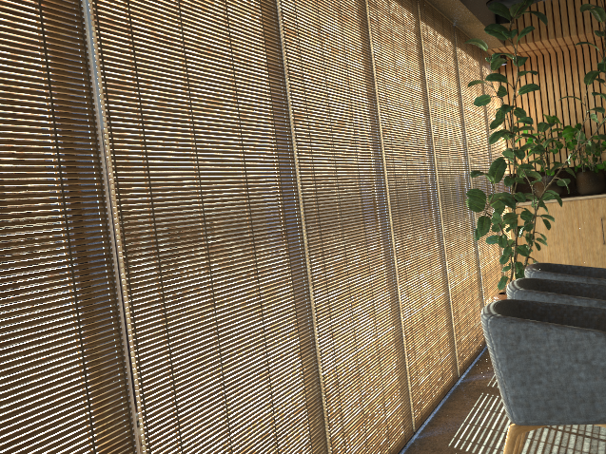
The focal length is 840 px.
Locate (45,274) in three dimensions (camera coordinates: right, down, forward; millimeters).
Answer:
(-646, 118, 2182)

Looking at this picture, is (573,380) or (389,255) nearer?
(573,380)

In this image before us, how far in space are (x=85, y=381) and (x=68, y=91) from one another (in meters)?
0.78

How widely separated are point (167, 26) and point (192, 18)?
0.19m

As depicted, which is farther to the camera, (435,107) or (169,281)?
(435,107)

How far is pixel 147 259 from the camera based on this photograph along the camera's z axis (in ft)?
8.61

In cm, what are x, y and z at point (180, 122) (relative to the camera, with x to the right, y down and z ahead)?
(-41, -36, 289)

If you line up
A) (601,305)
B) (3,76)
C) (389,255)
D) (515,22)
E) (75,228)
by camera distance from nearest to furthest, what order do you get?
(3,76), (75,228), (601,305), (389,255), (515,22)

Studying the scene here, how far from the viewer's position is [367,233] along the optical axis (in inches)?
186

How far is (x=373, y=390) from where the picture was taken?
14.9 feet

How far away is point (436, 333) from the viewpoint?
6.00m

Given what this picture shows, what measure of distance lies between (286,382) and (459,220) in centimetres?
401

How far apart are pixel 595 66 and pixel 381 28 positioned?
5579mm

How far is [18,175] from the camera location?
213 centimetres

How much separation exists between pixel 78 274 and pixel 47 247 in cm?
14

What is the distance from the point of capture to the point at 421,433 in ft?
17.4

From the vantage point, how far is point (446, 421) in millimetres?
5527

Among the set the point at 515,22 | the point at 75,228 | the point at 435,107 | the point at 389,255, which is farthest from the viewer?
the point at 515,22

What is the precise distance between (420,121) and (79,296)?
15.2 feet

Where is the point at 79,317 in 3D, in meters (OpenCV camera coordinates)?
(-0.59, 0.24, 2.29)

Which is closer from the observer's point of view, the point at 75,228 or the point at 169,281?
the point at 75,228

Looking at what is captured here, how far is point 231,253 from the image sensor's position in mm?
3148

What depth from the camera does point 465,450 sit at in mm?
4853
